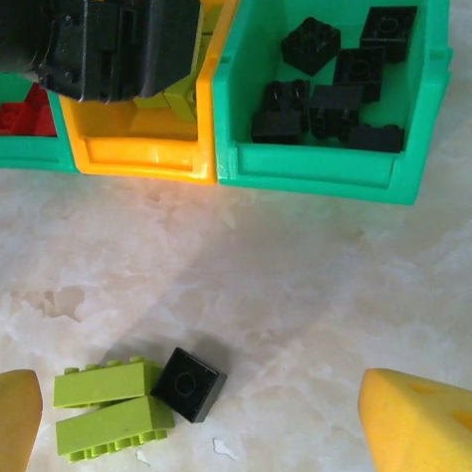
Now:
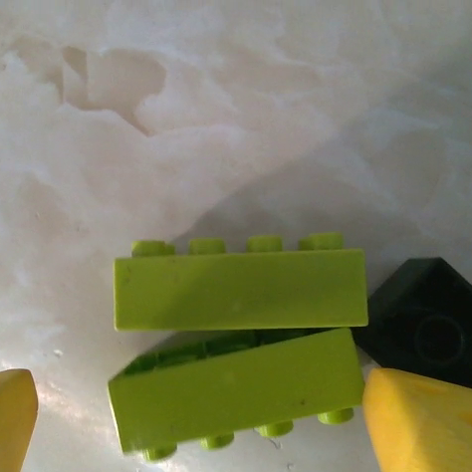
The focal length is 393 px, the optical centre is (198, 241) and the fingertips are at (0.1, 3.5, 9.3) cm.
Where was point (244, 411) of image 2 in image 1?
[104, 434]
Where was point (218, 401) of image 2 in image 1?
[94, 430]
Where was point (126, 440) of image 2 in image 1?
[60, 450]
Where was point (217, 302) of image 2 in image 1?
[90, 390]
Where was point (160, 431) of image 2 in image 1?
[72, 444]
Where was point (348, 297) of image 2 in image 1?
[137, 380]
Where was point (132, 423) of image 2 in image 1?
[63, 441]
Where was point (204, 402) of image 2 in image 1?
[89, 431]
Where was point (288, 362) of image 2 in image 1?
[120, 412]
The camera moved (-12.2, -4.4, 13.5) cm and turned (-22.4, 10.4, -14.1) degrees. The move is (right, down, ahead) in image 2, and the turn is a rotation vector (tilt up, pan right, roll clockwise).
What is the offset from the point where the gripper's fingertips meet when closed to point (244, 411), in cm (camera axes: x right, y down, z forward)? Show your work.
Same point in image 1: (104, 434)
Lens distortion: small
With the camera's turn undone = (104, 434) rotated by (22.4, -10.4, 14.1) degrees = (12, 239)
Disparity in x = 12 - 244 = -232 px
Pixels from centre = 12 - 198 = -186 px
Depth = (focal length * move right - pixels from centre * move ahead) / disparity = (393 * (-12.2) - (-186) * 13.5) / (-232) = (-4794.6 - (-2511)) / (-232) = -2283.6 / (-232) = 9.8 cm
Right of the camera = (x - centre x) * depth / focal length = (244 - 198) * 9.8 / 393 = 1.1 cm
Down from the camera = (y - centre y) * depth / focal length = (411 - 241) * 9.8 / 393 = 4.2 cm
From the fingertips = (right, down, depth) - fingertips = (1.1, 4.2, 9.8) - (0.1, 3.5, 9.3) = (1.0, 0.7, 0.5) cm
Between the fingers? yes
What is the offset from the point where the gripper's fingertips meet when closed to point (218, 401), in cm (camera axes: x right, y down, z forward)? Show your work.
Same point in image 1: (94, 430)
Lens distortion: small
With the camera's turn undone = (94, 430) rotated by (22.4, -10.4, 14.1) degrees = (2, 233)
Disparity in x = 2 - 218 = -216 px
Pixels from centre = 2 - 198 = -196 px
Depth = (focal length * move right - pixels from centre * move ahead) / disparity = (393 * (-12.2) - (-196) * 13.5) / (-216) = (-4794.6 - (-2646)) / (-216) = -2148.6 / (-216) = 9.9 cm
Right of the camera = (x - centre x) * depth / focal length = (218 - 198) * 9.9 / 393 = 0.5 cm
Down from the camera = (y - centre y) * depth / focal length = (401 - 241) * 9.9 / 393 = 4.0 cm
From the fingertips = (right, down, depth) - fingertips = (0.5, 4.0, 9.9) - (0.1, 3.5, 9.3) = (0.4, 0.5, 0.6) cm
Between the fingers? yes
